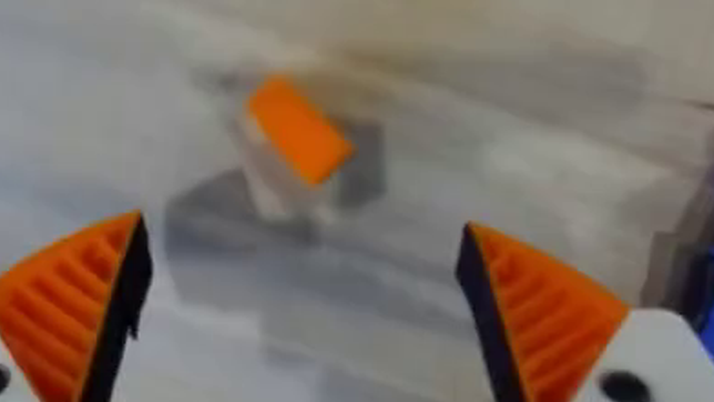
Q1. From this vantage point, how far off is the surface at [219, 153]?
A1. 311 millimetres

Q2. Find the depth of the surface at [336, 30].
A2. 308 millimetres

Q3. Is the surface at [472, 150] located more distant from the camera compared to the surface at [576, 301]? Reply YES or NO.
A3. YES

